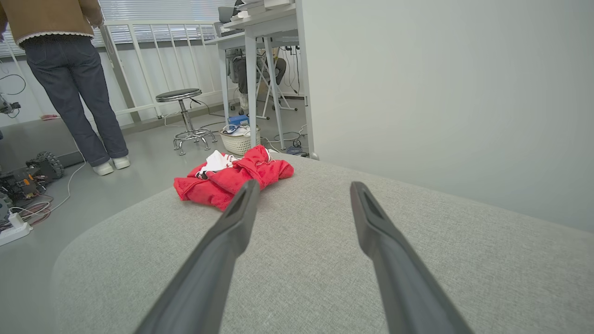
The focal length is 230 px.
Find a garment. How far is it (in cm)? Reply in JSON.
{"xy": [62, 54], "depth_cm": 119.4}
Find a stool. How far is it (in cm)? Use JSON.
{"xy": [195, 135], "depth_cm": 184.0}
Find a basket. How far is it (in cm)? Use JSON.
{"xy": [238, 143], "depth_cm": 159.3}
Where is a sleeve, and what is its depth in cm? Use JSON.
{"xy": [95, 13], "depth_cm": 131.1}
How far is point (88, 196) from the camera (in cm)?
133.7
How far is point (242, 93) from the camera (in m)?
2.73
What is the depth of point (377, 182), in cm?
42.0
